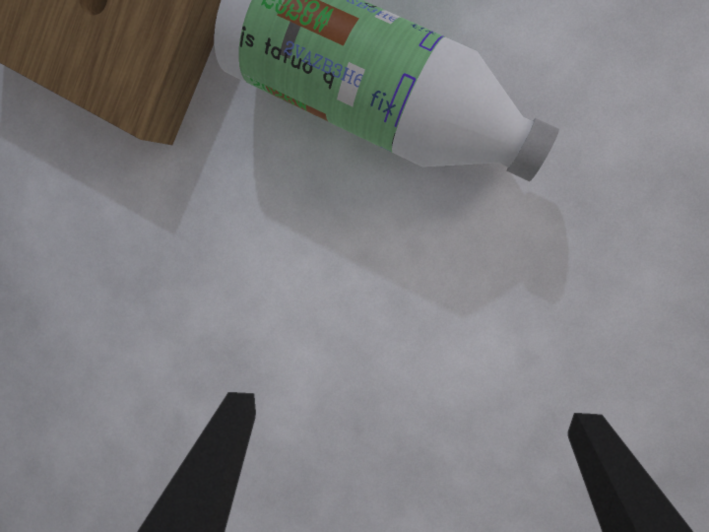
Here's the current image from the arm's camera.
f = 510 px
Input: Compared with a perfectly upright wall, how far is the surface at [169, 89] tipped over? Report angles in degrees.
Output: 0°
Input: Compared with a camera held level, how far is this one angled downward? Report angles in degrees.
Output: 76°
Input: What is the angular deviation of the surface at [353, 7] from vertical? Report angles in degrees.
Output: 44°
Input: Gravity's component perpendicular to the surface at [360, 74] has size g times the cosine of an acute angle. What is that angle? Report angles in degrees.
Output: 10°
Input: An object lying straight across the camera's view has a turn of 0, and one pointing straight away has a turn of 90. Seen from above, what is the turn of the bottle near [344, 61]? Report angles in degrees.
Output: 26°
